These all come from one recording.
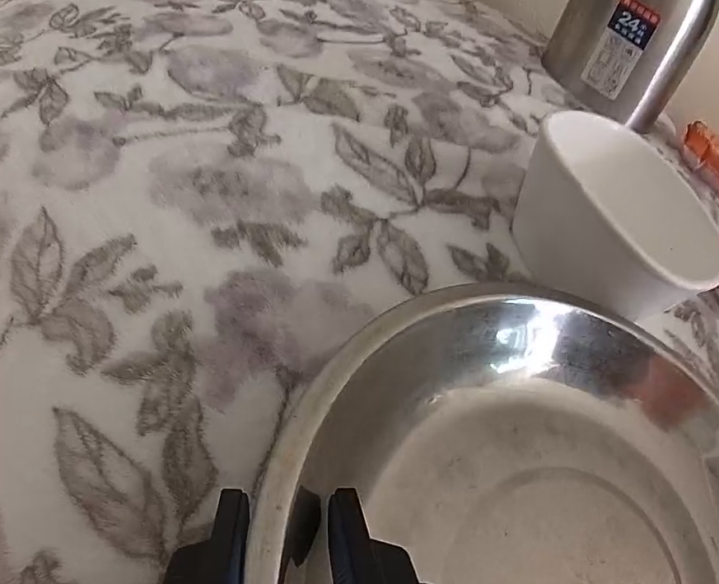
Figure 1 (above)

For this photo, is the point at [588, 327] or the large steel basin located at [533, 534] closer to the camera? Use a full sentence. Of the large steel basin located at [533, 534] and the point at [588, 327], the one nearer the lens is the large steel basin located at [533, 534].
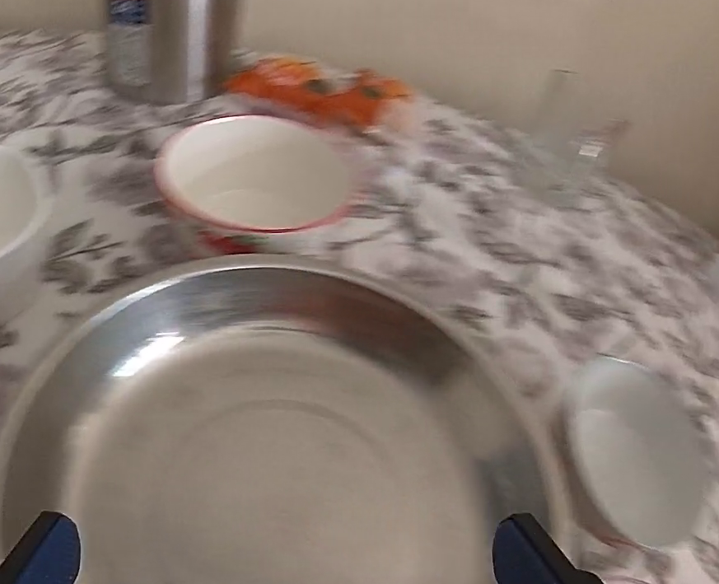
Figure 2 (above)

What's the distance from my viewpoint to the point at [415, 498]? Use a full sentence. The camera is separated from the point at [415, 498] by 216 mm.
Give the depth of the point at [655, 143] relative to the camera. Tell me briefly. The scene depth at the point at [655, 143] is 562 mm.
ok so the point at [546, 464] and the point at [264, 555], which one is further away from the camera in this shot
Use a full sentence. Between the point at [264, 555] and the point at [546, 464], the one that lies farther from the camera is the point at [546, 464].
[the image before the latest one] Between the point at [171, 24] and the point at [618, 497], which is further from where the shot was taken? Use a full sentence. Of the point at [618, 497] and the point at [171, 24], the one sitting further away is the point at [171, 24].
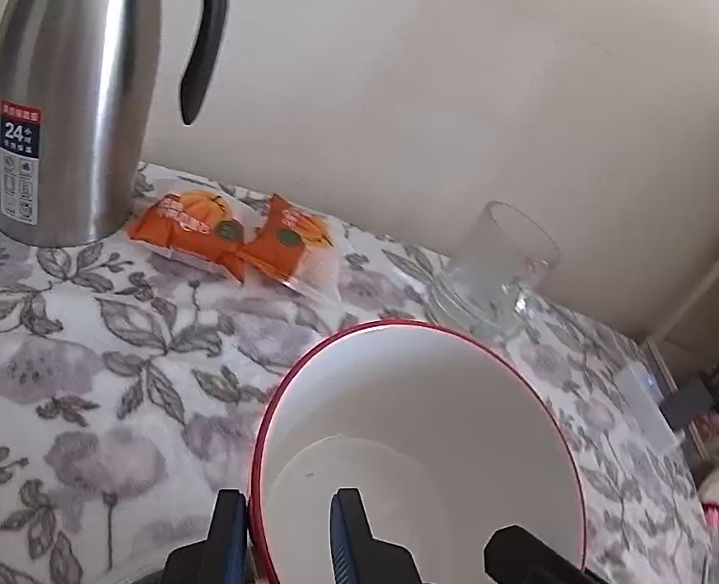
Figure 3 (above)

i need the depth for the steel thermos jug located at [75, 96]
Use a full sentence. The camera is separated from the steel thermos jug located at [75, 96] by 279 mm.
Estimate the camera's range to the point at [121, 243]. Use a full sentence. From the viewpoint of this photo, the point at [121, 243] is 374 mm away.
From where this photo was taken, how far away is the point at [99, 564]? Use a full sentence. The picture puts the point at [99, 564] at a depth of 202 mm.
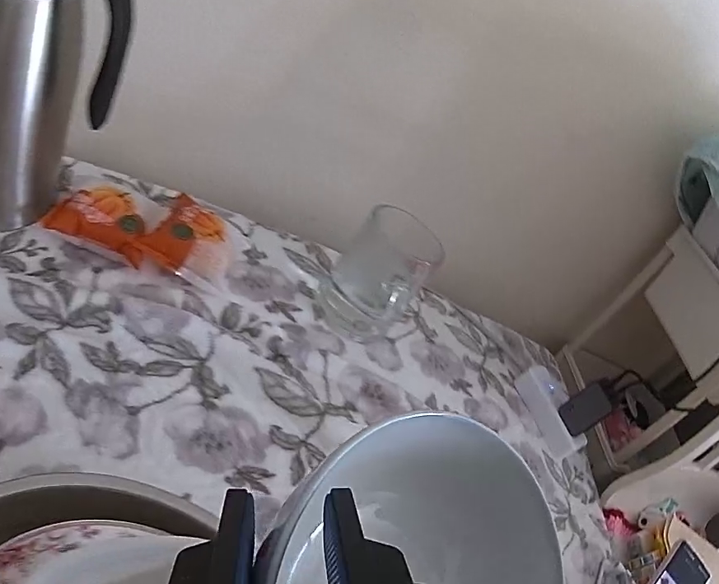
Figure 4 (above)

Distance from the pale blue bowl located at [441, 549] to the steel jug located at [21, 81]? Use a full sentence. The distance separating the steel jug located at [21, 81] and the pale blue bowl located at [441, 549] is roughly 400 mm.
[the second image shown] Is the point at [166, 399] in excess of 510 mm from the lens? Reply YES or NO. NO.
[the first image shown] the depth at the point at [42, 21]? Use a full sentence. The camera sees the point at [42, 21] at a depth of 311 mm.
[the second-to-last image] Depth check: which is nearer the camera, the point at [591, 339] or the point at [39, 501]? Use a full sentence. Comparing the point at [591, 339] and the point at [39, 501], the smaller distance from the camera belongs to the point at [39, 501].
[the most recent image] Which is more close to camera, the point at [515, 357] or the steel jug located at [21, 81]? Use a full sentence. Out of the point at [515, 357] and the steel jug located at [21, 81], closest to the camera is the steel jug located at [21, 81].
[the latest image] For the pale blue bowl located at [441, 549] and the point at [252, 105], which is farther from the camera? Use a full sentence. In terms of distance to the camera, between the pale blue bowl located at [441, 549] and the point at [252, 105] the larger belongs to the point at [252, 105].
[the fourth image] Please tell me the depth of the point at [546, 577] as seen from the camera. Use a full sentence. In camera coordinates, the point at [546, 577] has a depth of 146 mm.
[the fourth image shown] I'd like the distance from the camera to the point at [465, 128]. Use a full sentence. The point at [465, 128] has a depth from the camera of 547 mm.
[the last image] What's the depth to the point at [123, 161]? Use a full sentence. From the look of it, the point at [123, 161] is 511 mm from the camera.
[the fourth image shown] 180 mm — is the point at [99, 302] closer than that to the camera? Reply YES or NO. NO.
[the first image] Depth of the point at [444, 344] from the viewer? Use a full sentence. Along the camera's viewing axis, the point at [444, 344] is 164 mm out.
